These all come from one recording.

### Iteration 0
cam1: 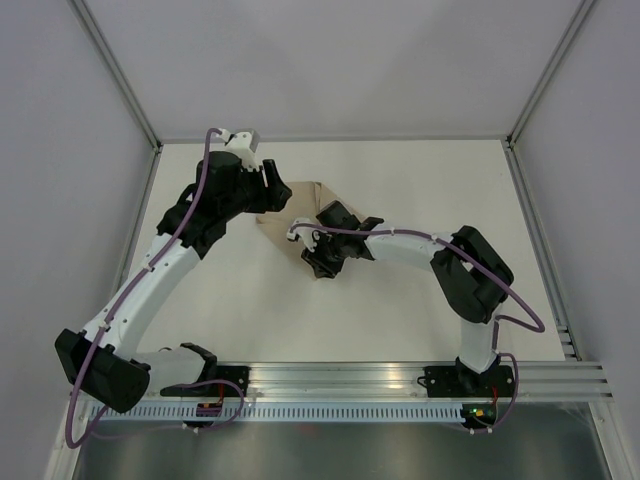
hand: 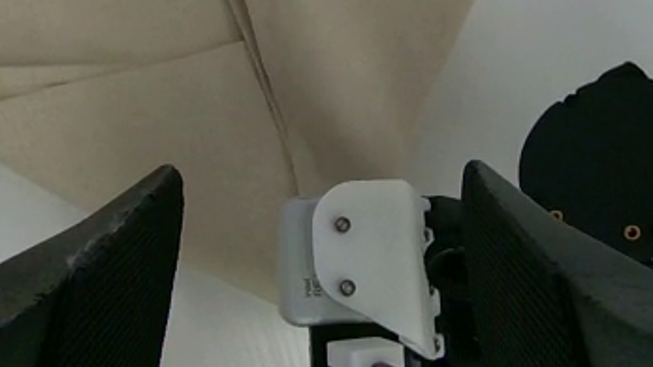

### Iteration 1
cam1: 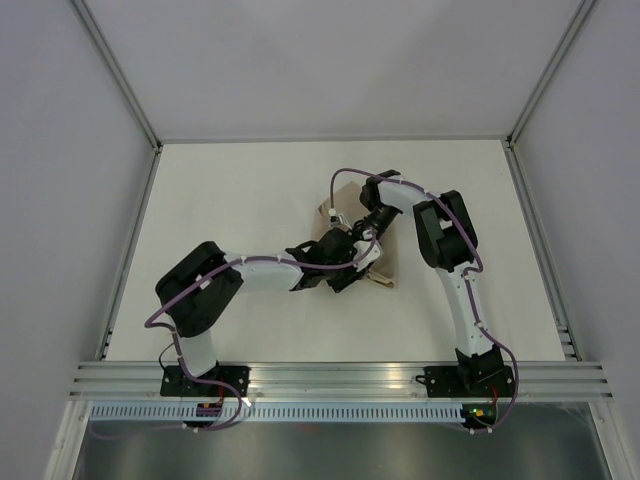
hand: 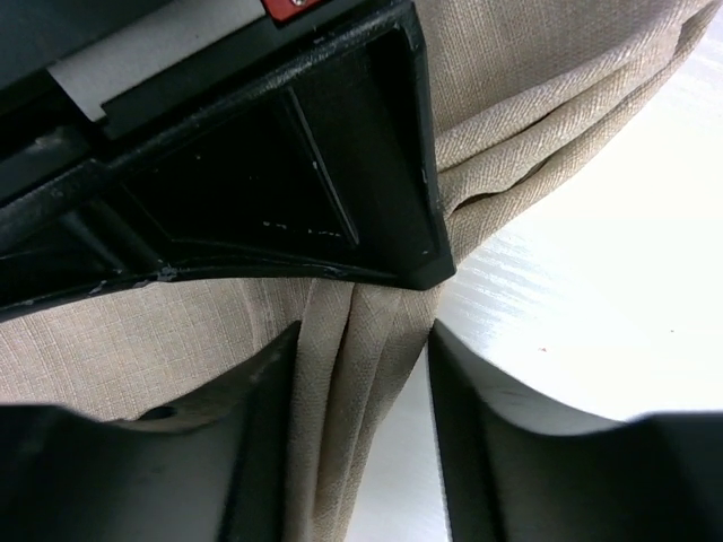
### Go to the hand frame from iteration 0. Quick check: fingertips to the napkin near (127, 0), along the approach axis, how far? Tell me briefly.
Roughly 21.9 centimeters ahead of the tips.

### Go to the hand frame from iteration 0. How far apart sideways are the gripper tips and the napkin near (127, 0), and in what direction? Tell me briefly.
Close to 10.9 centimeters to the left.

